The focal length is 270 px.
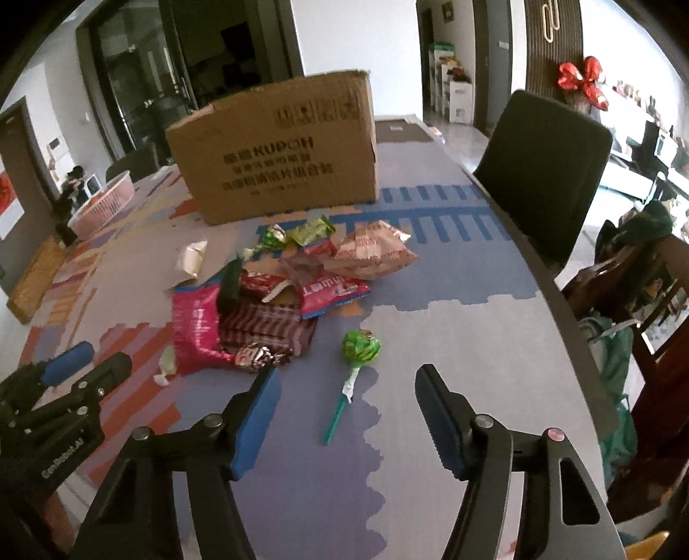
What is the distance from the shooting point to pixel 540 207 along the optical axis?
1.625 ft

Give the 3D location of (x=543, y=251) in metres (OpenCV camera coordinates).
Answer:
(0.478, -0.112, 0.518)

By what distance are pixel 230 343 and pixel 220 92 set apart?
339.2 cm

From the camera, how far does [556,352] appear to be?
0.157 meters

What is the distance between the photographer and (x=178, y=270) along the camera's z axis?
0.776ft

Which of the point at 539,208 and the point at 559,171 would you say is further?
the point at 539,208

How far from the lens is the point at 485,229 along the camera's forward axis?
9.85 inches

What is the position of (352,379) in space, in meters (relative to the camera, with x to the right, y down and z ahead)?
(0.002, 0.052, 0.162)

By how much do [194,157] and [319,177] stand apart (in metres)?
0.149

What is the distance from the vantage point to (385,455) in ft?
0.448

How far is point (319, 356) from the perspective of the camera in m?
0.186

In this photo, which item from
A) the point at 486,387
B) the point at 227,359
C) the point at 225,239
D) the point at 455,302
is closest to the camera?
the point at 486,387

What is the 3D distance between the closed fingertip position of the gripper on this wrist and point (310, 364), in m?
0.061

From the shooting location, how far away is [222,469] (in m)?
0.055

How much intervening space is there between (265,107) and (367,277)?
0.192 meters

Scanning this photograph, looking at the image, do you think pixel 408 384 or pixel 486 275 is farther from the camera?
pixel 486 275

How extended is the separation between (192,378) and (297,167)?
229mm

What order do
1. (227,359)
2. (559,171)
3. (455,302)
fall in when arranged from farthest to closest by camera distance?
(559,171), (455,302), (227,359)

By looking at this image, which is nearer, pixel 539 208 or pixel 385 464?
pixel 385 464

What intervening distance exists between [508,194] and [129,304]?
33.27 inches

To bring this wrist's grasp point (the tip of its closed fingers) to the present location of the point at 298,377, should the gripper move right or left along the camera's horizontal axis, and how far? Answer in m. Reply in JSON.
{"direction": "left", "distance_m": 0.036}

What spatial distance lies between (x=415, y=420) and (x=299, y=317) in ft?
0.365

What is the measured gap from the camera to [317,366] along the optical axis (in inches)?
7.11

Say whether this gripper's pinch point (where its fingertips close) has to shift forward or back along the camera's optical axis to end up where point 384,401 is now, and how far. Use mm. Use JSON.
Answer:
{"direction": "forward", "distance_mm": 30}

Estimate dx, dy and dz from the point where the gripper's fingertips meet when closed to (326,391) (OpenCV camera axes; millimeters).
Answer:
(-16, 26, 39)

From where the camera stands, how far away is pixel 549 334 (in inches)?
6.58

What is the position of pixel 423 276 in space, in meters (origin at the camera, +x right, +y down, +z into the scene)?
(0.064, -0.017, 0.220)
